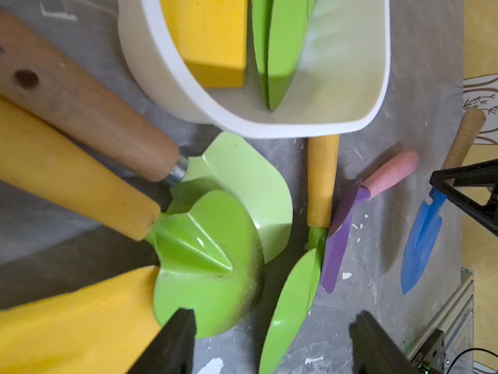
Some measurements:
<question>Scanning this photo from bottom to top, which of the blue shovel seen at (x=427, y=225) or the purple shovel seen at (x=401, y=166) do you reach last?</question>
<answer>The purple shovel.</answer>
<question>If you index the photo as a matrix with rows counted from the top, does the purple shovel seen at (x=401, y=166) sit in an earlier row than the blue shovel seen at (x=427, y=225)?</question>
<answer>Yes.</answer>
